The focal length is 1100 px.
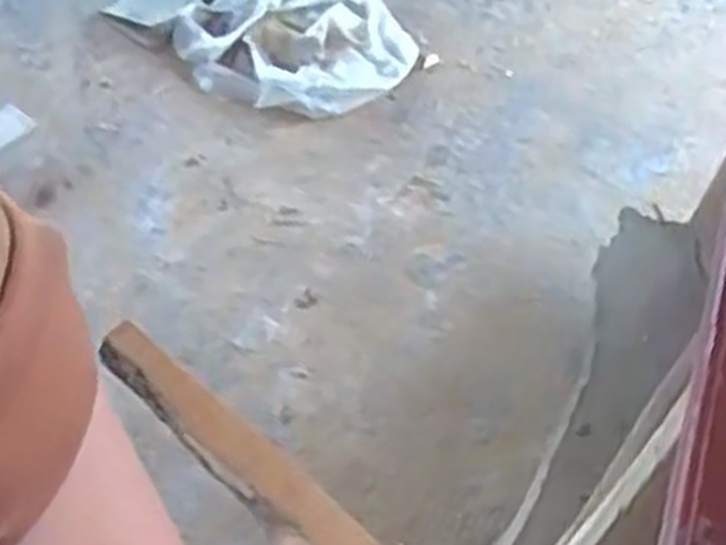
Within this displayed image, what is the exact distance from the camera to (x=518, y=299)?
1636mm

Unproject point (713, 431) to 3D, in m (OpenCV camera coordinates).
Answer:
(0.184, 0.084, 0.590)

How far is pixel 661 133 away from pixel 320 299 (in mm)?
679

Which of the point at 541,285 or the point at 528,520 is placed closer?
the point at 528,520

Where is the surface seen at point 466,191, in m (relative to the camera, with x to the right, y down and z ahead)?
(0.164, -0.129, 1.786)

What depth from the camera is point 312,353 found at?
5.167 feet

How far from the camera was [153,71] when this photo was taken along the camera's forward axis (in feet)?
6.253

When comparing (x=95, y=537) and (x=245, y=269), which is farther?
(x=245, y=269)

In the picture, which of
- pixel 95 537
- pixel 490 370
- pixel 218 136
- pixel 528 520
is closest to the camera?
pixel 95 537

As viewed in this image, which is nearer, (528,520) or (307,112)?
(528,520)

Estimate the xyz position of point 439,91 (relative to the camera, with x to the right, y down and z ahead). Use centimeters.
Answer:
(13.0, -31.1, 192.4)

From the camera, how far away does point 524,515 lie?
3.178 feet

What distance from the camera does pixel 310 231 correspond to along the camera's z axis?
1.673 m

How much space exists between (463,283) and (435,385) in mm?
185

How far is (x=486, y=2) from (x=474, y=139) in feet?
1.084

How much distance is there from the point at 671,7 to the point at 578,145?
0.446 m

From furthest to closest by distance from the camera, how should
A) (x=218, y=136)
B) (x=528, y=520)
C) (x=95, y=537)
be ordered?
(x=218, y=136) → (x=528, y=520) → (x=95, y=537)

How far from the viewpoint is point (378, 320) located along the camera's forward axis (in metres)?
1.644

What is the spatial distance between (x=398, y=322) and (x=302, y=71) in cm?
48.9

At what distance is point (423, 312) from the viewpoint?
164.7 centimetres

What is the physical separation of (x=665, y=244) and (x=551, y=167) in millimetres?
665

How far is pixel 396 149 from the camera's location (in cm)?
184.1

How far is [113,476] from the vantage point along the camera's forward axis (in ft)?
0.832
